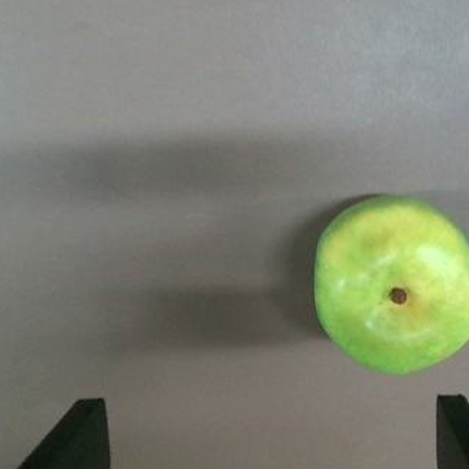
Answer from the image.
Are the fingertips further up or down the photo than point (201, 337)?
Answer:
Down.
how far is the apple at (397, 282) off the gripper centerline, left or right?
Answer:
4.9 cm right.
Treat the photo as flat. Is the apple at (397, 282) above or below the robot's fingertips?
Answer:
Above.
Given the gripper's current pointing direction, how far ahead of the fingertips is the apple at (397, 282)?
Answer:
7.5 cm.
